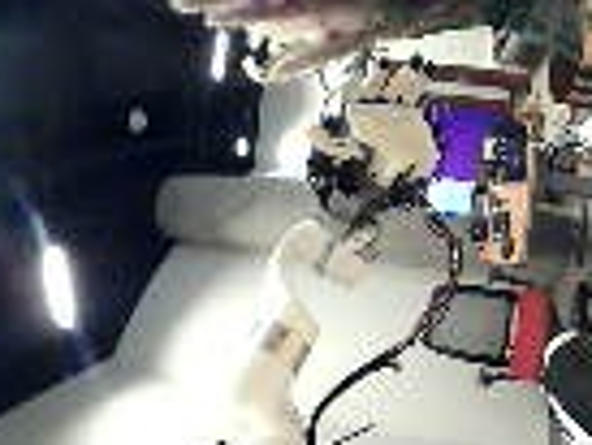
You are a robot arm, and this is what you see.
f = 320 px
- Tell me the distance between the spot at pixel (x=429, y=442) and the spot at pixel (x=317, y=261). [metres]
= 1.65
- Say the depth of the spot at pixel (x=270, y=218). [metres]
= 2.53
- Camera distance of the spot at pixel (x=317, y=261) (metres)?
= 0.57
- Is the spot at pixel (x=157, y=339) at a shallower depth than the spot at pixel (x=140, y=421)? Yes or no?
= No
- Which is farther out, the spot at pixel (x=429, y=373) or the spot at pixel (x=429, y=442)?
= spot at pixel (x=429, y=373)
